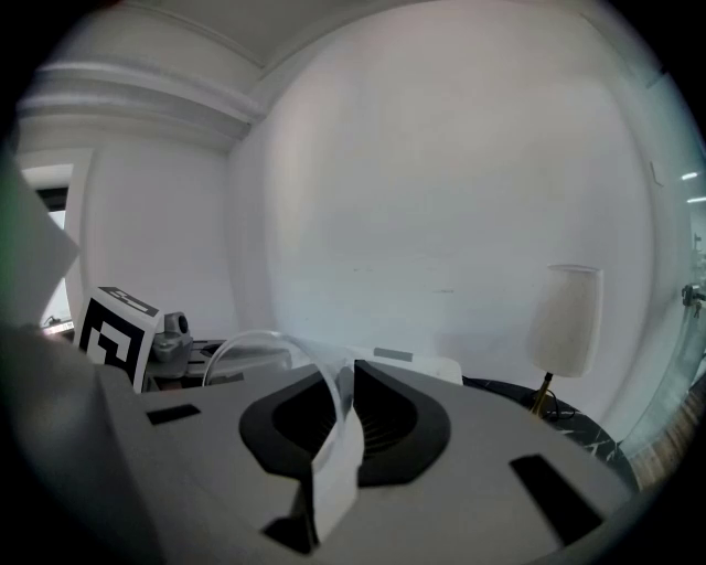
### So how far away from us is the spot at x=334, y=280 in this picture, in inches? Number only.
24.1

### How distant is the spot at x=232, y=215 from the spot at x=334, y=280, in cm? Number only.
91.0

